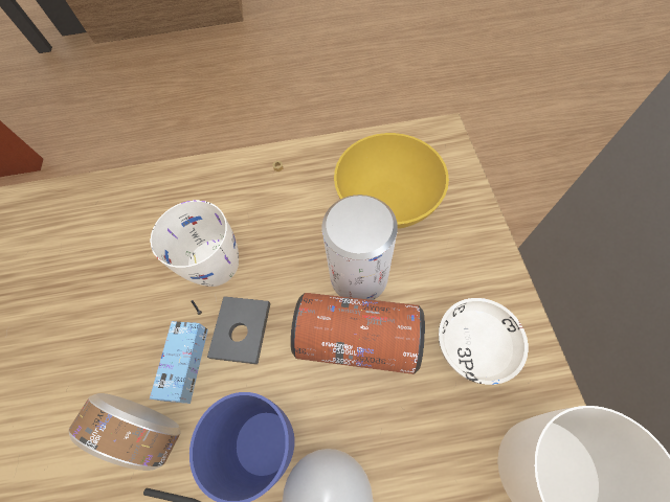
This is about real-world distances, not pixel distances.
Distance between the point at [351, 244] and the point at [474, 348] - 182 millimeters
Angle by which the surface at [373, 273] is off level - 90°
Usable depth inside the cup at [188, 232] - 71 millimeters
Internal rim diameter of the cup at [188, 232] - 76 millimeters
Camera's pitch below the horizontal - 63°
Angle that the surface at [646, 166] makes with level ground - 90°
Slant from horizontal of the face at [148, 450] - 60°
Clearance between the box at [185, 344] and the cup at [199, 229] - 43 millimeters
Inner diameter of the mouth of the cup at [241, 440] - 70 millimeters
